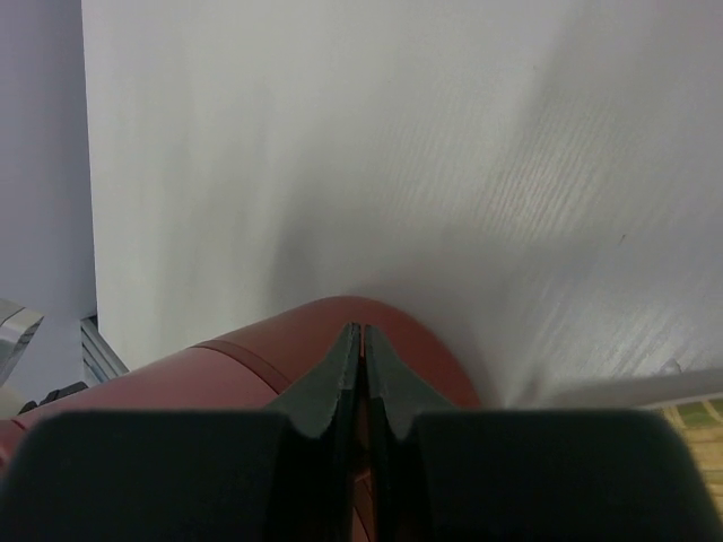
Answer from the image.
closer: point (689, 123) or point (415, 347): point (689, 123)
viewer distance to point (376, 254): 0.234m
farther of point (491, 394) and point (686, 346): point (491, 394)
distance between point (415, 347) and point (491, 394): 0.044m
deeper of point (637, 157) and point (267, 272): point (267, 272)
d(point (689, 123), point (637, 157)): 0.017m
